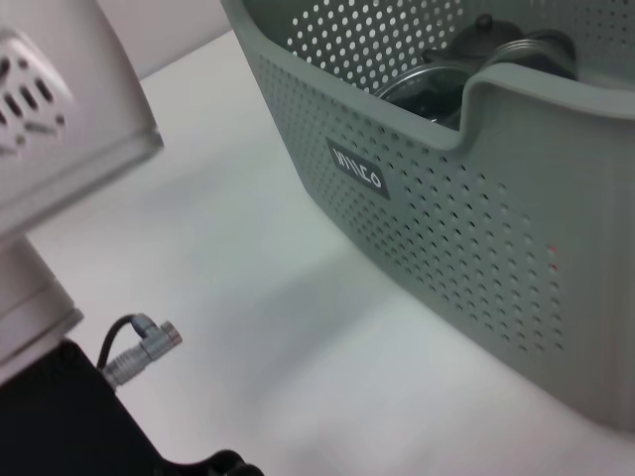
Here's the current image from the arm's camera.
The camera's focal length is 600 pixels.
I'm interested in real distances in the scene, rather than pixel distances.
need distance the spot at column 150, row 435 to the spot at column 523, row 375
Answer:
22.1 cm
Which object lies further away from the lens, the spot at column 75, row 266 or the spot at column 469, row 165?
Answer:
the spot at column 75, row 266
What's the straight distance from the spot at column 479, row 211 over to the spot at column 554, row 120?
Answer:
7.3 cm
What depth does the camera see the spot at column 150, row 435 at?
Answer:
36.8 cm
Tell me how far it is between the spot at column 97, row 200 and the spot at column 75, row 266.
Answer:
9.0 cm
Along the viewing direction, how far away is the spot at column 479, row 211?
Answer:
24.1 cm
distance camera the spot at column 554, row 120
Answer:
17.2 cm
